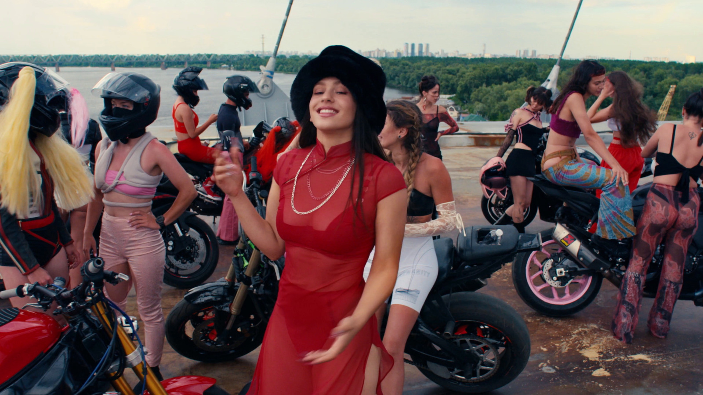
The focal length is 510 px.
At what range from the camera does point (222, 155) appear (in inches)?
68.8

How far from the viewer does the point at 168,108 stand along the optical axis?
96.1 feet

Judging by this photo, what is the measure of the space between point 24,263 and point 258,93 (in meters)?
9.91

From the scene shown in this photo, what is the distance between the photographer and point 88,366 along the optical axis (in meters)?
1.69

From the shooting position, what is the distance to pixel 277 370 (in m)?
1.74

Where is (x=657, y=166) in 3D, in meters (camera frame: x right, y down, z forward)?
(2.14, -0.21, 3.52)

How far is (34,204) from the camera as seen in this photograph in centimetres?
229

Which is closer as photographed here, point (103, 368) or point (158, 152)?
point (103, 368)

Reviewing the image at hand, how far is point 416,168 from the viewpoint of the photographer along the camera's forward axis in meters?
2.72

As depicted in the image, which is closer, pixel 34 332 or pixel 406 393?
pixel 34 332

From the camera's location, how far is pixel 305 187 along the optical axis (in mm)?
1766

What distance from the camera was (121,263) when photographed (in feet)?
9.23

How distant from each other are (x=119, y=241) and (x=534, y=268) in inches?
144

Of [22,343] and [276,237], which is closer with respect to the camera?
[22,343]

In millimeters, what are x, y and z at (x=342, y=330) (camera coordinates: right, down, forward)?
(-25, 396, 1501)

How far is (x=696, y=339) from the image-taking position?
362 cm

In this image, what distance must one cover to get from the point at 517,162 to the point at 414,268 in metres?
2.92

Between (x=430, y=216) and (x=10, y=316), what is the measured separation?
194cm

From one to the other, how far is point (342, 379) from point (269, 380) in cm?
27

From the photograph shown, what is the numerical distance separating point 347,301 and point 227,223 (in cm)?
309

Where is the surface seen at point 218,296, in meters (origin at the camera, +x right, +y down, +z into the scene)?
(-0.75, 0.56, 2.84)

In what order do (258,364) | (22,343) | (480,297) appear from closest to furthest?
(22,343)
(258,364)
(480,297)

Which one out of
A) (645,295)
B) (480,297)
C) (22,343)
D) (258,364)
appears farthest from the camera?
(645,295)
